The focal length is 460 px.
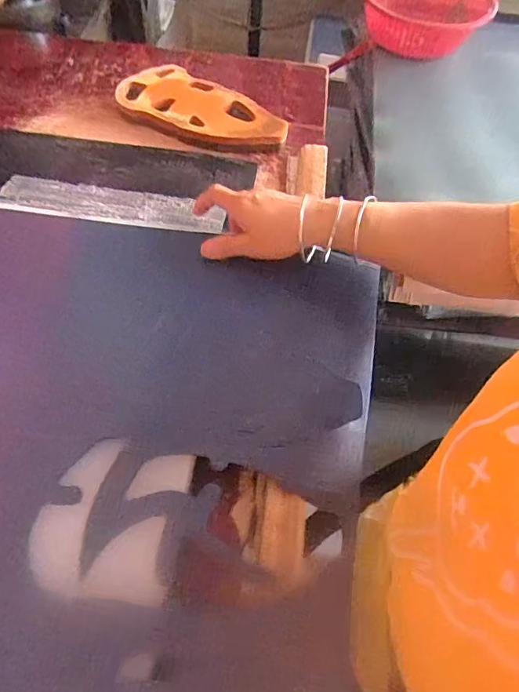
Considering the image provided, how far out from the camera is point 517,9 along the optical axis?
1403mm

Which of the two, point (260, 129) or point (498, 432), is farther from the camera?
point (260, 129)

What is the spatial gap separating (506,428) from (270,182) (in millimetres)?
452

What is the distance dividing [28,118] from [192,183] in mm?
266

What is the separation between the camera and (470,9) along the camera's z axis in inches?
58.88

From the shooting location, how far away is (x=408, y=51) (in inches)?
48.53

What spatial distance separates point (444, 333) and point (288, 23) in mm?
1294

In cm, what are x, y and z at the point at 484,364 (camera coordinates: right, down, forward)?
(57.4, 4.7, 118.6)

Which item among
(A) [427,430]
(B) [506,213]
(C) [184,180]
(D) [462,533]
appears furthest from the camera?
(A) [427,430]

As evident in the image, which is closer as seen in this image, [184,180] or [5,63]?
[184,180]

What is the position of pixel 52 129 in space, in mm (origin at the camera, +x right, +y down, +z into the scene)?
(-280, -294, 628)

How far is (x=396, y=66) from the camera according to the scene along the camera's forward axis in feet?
3.979

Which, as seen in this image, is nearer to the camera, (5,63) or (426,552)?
(426,552)

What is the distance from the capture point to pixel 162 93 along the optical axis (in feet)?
2.100

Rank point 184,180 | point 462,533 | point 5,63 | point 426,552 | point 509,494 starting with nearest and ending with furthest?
point 509,494, point 462,533, point 426,552, point 184,180, point 5,63

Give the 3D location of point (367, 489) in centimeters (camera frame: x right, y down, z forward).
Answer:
(11.1, 14.8, 47.8)

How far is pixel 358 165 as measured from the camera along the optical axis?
135.5 cm

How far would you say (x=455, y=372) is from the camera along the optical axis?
120.5 centimetres

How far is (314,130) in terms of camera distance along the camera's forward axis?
671 millimetres

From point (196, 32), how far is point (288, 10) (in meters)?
0.483

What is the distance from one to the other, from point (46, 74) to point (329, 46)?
1554mm

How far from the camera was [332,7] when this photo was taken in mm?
1586

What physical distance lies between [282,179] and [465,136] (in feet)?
3.578
